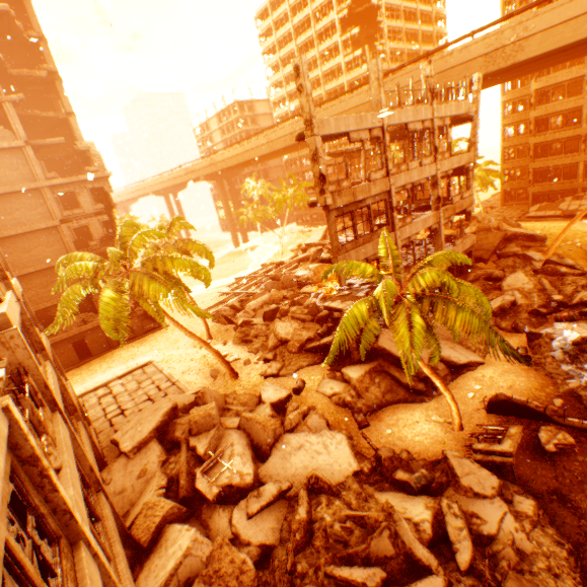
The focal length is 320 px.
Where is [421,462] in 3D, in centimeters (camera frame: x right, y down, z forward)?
(502, 667, 1295)

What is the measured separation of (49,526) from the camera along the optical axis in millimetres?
4540

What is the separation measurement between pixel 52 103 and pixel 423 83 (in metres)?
36.5

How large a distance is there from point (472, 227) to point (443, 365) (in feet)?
75.7

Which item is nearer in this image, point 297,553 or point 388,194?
point 297,553

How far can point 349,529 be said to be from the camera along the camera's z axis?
990cm

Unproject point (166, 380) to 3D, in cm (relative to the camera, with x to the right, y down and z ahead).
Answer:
(-874, 598, 2207)

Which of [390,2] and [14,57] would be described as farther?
[390,2]

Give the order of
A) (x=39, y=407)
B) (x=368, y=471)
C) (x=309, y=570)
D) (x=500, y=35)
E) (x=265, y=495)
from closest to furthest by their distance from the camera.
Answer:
(x=39, y=407), (x=309, y=570), (x=265, y=495), (x=368, y=471), (x=500, y=35)

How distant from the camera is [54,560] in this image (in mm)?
4309

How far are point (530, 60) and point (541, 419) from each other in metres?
29.0

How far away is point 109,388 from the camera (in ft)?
74.3

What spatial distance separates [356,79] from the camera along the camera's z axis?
52.9 m

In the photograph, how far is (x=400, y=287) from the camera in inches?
461

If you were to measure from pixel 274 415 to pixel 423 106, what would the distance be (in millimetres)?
18947

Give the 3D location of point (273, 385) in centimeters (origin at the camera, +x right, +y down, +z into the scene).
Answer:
(-116, 514, 1808)

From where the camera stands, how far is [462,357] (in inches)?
679

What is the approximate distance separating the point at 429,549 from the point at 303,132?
1572 centimetres

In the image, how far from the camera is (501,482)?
35.9 ft

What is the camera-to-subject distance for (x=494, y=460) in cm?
1161

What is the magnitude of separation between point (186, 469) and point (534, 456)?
13165 mm

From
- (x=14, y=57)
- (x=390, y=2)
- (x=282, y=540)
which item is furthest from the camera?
(x=390, y=2)

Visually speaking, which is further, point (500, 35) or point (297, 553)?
point (500, 35)
